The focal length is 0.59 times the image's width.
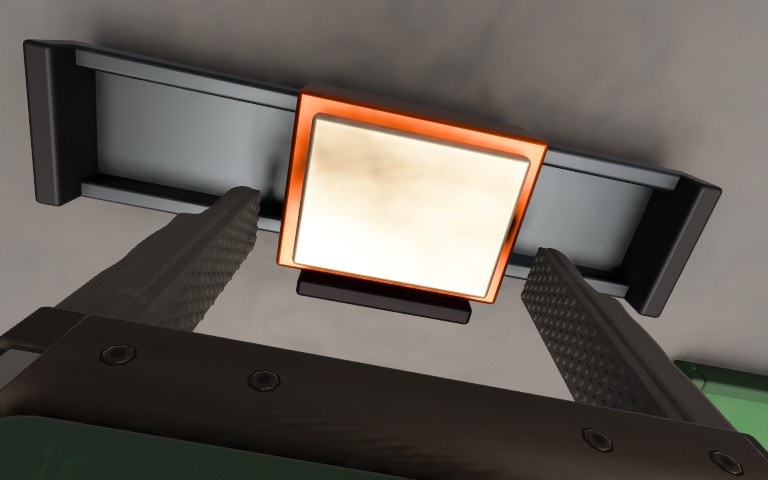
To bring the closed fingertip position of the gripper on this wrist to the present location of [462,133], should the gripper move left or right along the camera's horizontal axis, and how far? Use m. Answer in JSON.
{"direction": "right", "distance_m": 0.023}

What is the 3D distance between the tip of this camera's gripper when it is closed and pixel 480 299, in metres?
0.040

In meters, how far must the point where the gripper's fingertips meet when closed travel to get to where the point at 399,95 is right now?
0.068

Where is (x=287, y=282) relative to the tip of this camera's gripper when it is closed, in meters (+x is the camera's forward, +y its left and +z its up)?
(0.051, 0.054, -0.019)

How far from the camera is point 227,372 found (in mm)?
67

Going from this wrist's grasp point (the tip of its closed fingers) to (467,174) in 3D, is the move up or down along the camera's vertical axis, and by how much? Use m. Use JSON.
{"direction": "up", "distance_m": 0.025}

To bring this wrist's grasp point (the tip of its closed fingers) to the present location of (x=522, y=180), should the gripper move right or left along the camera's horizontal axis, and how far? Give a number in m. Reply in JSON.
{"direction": "right", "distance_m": 0.043}

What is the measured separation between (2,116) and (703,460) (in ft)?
0.887

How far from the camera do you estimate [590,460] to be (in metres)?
0.065

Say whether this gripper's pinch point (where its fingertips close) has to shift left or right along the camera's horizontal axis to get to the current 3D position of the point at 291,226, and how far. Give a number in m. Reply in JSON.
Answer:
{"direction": "left", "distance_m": 0.040}

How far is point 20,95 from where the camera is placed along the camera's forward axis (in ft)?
0.661

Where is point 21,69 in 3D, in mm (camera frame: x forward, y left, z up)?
(197, 155, 73)

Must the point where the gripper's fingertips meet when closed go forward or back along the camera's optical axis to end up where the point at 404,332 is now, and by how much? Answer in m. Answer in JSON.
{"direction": "forward", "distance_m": 0.063}

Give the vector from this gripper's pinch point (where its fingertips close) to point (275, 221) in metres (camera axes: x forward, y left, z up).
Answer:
(0.011, 0.051, 0.010)

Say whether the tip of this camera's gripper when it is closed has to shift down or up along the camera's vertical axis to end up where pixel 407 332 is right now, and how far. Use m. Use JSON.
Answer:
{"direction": "down", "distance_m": 0.047}

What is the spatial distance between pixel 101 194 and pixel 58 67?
0.167 feet

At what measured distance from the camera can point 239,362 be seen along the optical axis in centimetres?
6.9

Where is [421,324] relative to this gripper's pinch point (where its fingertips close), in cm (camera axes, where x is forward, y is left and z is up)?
(6.1, -1.5, -4.3)

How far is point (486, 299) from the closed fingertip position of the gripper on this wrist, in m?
0.043

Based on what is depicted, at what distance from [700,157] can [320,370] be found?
0.218 meters
